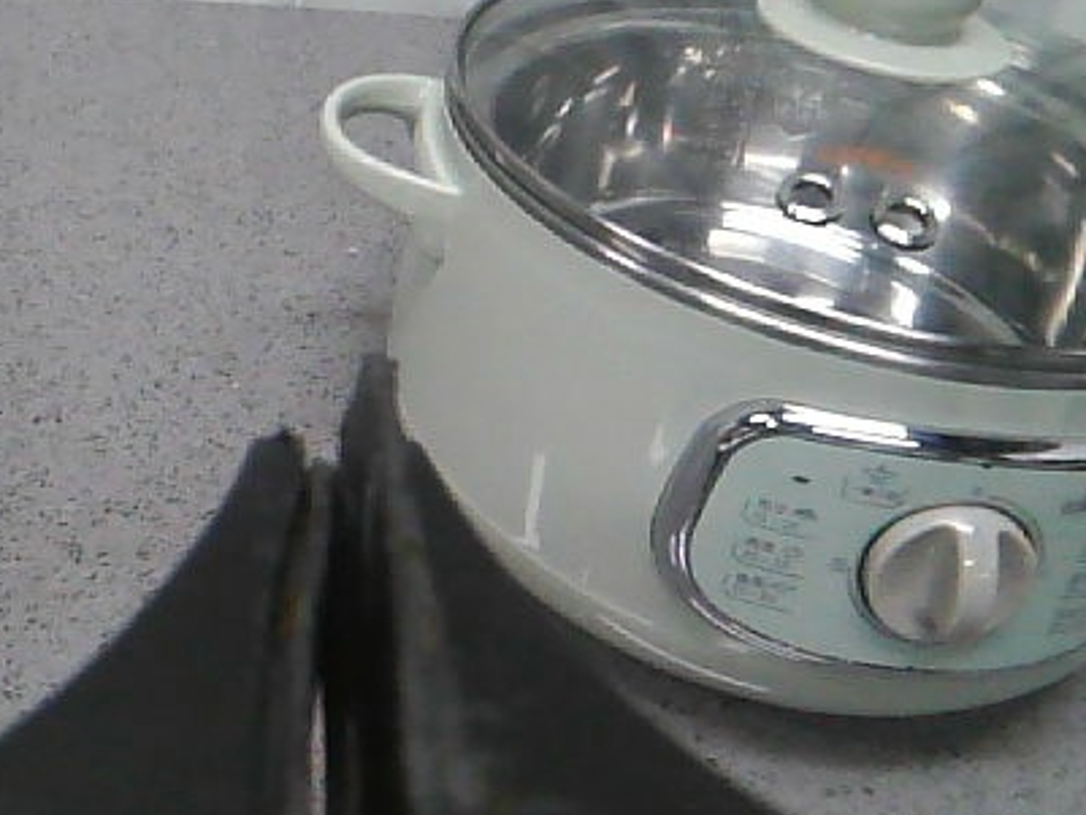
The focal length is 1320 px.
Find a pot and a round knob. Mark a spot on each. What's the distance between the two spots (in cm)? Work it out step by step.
Pot: at (802, 312), depth ≈ 30.0 cm
Round knob: at (949, 569), depth ≈ 30.8 cm
Difference across the image ≈ 6.9 cm
Depth difference = 30.8 − 30.0 = 0.8 cm
Distance = √(difference across the image² + depth difference²) = √(6.9² + 0.8²) = 6.9 cm
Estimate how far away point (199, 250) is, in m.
0.543
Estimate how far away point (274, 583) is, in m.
0.094
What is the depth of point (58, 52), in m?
0.685
